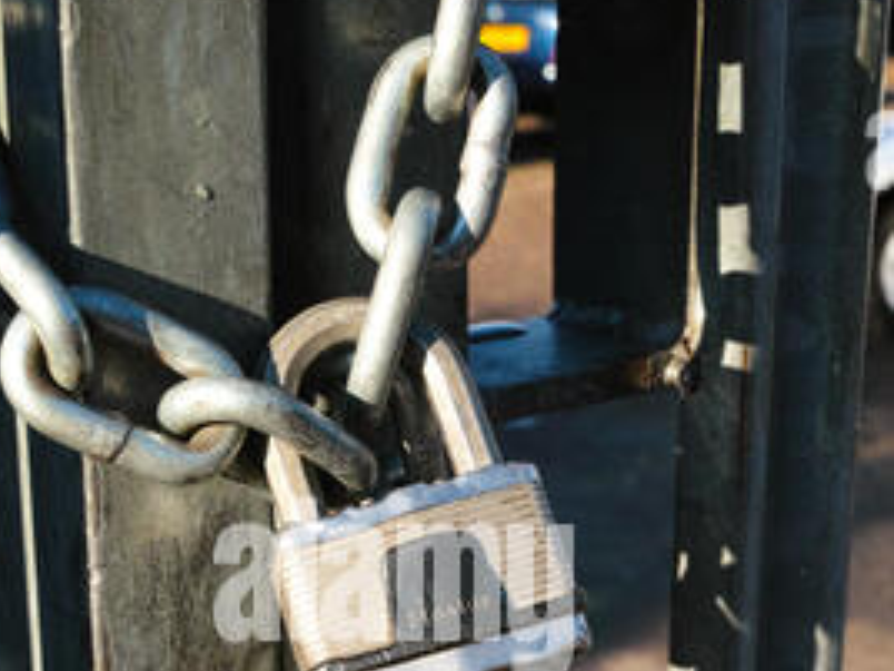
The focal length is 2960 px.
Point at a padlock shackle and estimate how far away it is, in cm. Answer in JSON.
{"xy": [418, 365], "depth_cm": 67.1}
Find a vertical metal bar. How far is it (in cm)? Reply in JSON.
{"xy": [708, 632], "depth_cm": 81.3}
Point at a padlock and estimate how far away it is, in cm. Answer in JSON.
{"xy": [418, 552], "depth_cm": 65.3}
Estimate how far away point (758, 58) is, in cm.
75.0
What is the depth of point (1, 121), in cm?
67.9
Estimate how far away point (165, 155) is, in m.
0.658
